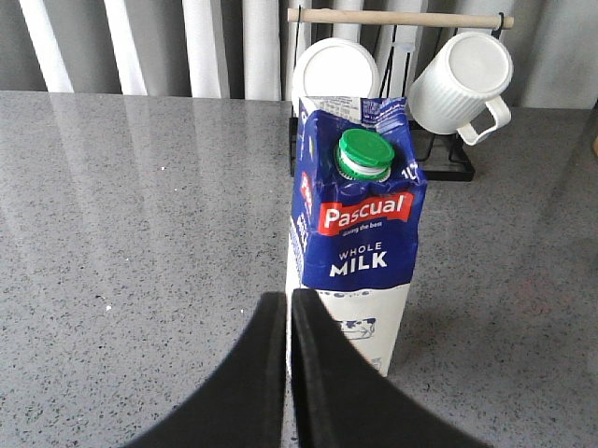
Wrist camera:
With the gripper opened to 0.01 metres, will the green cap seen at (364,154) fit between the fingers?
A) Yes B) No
B
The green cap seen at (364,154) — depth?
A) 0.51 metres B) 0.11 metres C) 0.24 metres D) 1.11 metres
C
